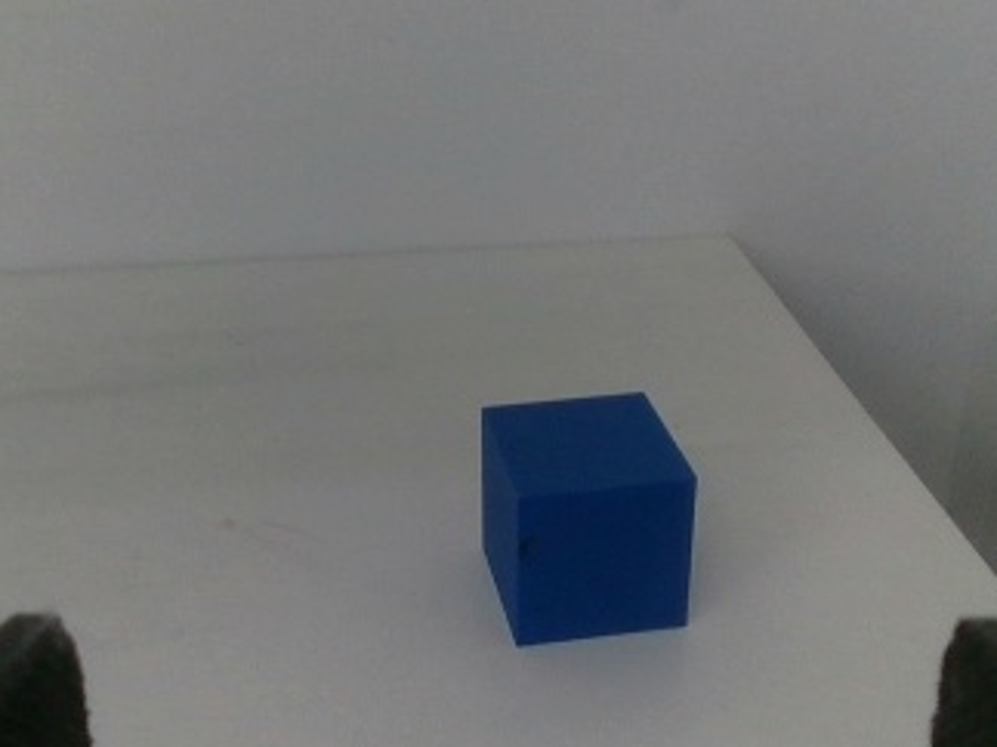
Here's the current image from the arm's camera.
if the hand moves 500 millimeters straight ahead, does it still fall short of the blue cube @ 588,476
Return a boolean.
False
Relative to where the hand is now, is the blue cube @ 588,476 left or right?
Right
